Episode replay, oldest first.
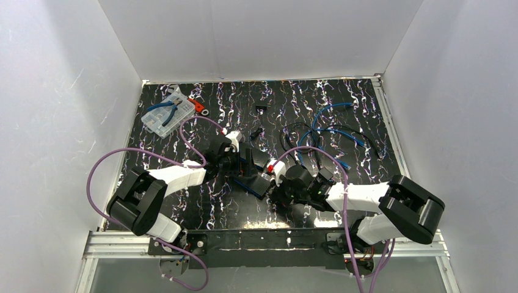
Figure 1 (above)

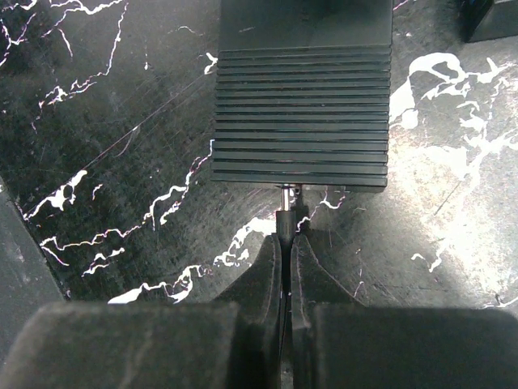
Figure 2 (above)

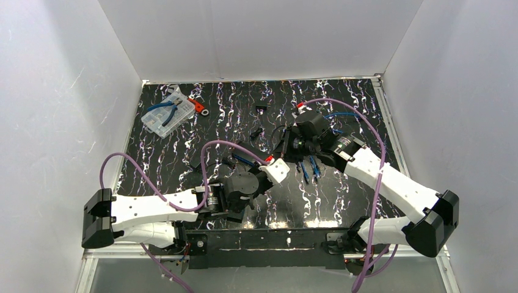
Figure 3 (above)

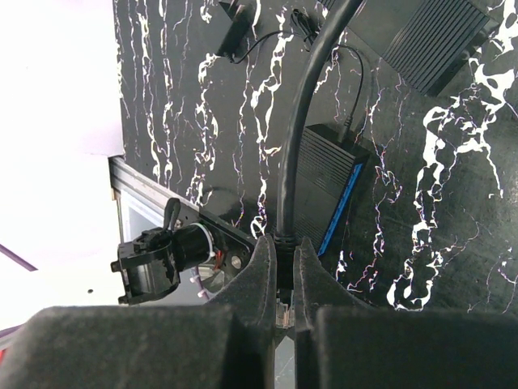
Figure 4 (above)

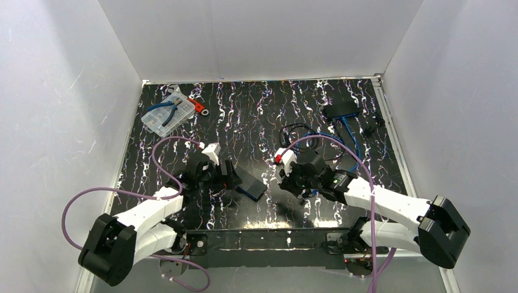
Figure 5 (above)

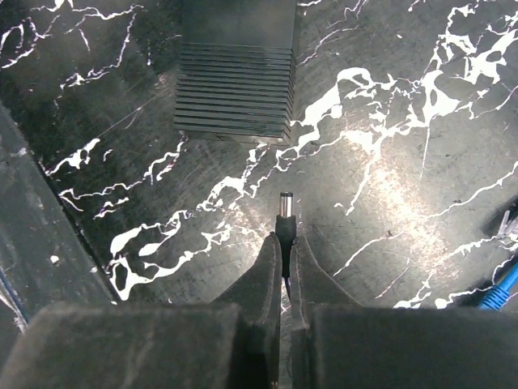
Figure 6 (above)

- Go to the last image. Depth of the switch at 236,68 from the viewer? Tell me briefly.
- Estimated at 0.202 metres.
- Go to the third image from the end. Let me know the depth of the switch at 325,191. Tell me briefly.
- Approximately 0.353 metres.
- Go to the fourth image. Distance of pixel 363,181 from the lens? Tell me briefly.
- About 0.348 metres.
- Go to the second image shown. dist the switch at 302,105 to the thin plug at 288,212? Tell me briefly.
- I'd say 0.041 metres.
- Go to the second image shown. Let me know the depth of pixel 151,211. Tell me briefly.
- 0.176 metres from the camera.
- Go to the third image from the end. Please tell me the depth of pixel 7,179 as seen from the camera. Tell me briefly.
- Looks like 0.641 metres.
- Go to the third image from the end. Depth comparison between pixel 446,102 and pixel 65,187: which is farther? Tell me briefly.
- The farther one is pixel 65,187.
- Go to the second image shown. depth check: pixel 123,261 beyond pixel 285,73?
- yes
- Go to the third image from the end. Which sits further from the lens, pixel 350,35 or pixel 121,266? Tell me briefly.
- Pixel 121,266 is more distant.
